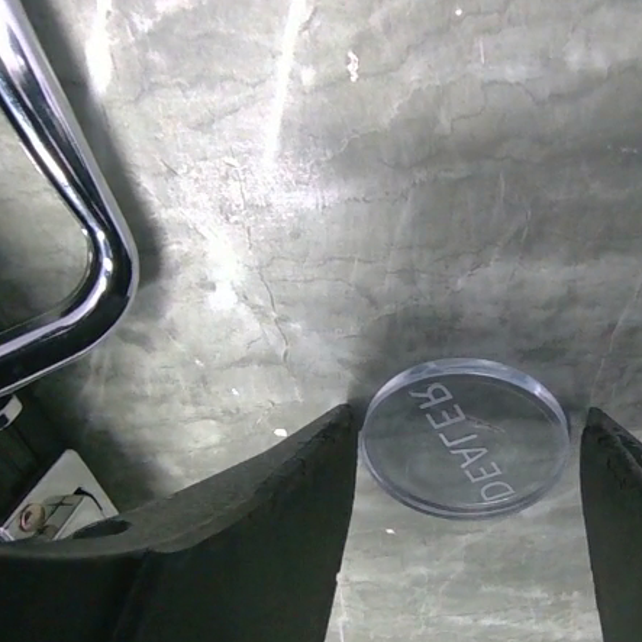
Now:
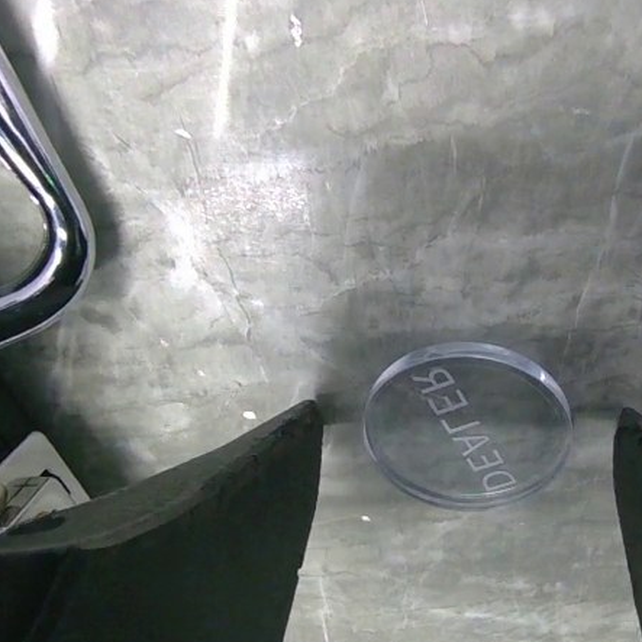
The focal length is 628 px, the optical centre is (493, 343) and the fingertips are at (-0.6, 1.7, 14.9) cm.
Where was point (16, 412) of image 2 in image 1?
[48, 430]
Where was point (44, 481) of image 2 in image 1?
[79, 500]
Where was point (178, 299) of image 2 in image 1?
[216, 321]
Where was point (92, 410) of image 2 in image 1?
[121, 427]
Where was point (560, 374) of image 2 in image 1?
[591, 396]
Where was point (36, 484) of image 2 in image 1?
[72, 503]
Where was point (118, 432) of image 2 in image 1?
[146, 448]
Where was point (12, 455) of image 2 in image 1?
[47, 474]
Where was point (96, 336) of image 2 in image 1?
[130, 355]
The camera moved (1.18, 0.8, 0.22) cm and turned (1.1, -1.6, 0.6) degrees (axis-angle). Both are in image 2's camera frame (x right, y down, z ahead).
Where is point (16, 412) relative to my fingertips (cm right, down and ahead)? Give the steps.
In image 1: (48, 430)
Lens distortion: small
Without the rotation = (48, 430) rotated by (-1.1, 1.6, -0.6) degrees = (74, 445)
Shift in x = 74 − 16 = 58 px
Pixels from centre = 74 − 493 = -419 px
Depth = (focal length × move right − pixels from centre × move ahead) ÷ shift = (628 × 1.18 − (-419) × 0.22) ÷ 58 = (741.04 − (-92.18)) ÷ 58 = 833.22 ÷ 58 = 14.4 cm
Right of the camera ≈ -11.1 cm
Down from the camera ≈ 1.6 cm
Offset = (right, down, depth) − fingertips = (-11.1, 1.6, 14.4) − (-0.6, 1.7, 14.9) = (-10.5, -0.1, -0.5) cm
Would the fingertips close on that exact spot? no
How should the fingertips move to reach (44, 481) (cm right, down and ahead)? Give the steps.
In image 1: (79, 500)
Lens distortion: small
Without the rotation = (79, 500) rotated by (-1.1, 1.6, -0.6) degrees = (103, 514)
Shift in x = 103 − 44 = 59 px
Pixels from centre = 103 − 493 = -390 px
Depth = (focal length × move right − pixels from centre × move ahead) ÷ shift = (628 × 1.18 − (-390) × 0.22) ÷ 59 = (741.04 − (-85.8)) ÷ 59 = 826.84 ÷ 59 = 14.0 cm
Right of the camera ≈ -10.2 cm
Down from the camera ≈ 3.1 cm
Offset = (right, down, depth) − fingertips = (-10.2, 3.1, 14.0) − (-0.6, 1.7, 14.9) = (-9.6, 1.4, -0.9) cm
Would the fingertips close on that exact spot? no
